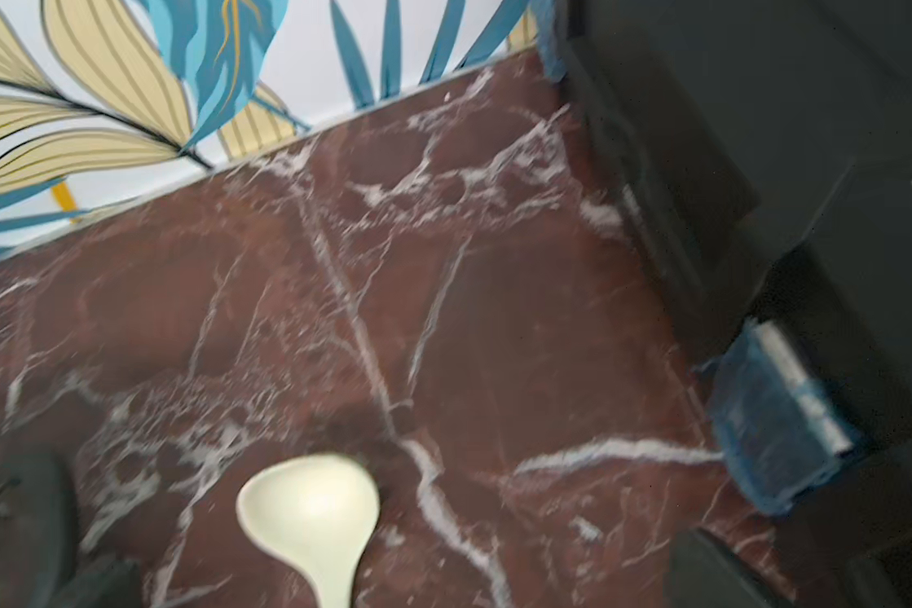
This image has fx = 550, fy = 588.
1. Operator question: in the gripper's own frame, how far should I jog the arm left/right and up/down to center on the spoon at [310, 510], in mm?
left 52 millimeters, then down 172 millimeters
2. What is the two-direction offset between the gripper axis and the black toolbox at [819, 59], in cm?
right 13.4 centimeters, then up 5.9 centimeters
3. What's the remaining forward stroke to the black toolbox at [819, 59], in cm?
around 12.2 centimeters
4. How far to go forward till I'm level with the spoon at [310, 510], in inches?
around 5.9 inches
